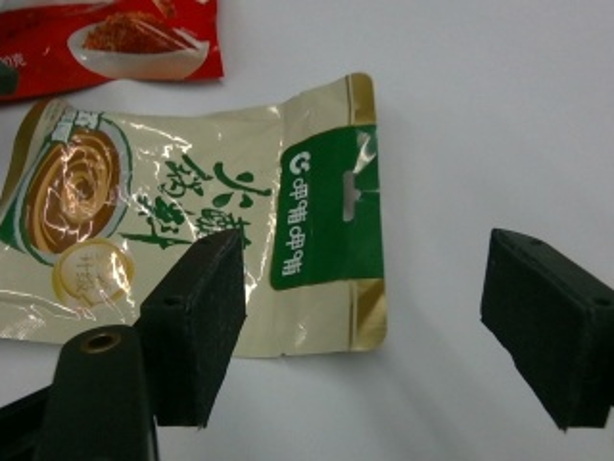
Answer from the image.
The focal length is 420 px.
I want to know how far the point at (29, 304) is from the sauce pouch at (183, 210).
Approximately 6.7 cm.
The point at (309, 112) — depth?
Estimated at 20.3 cm.
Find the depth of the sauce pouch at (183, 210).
18.3 cm from the camera.
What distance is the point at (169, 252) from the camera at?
The point at (169, 252) sits about 17.6 cm away.
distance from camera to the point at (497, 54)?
Somewhere near 24.6 cm.
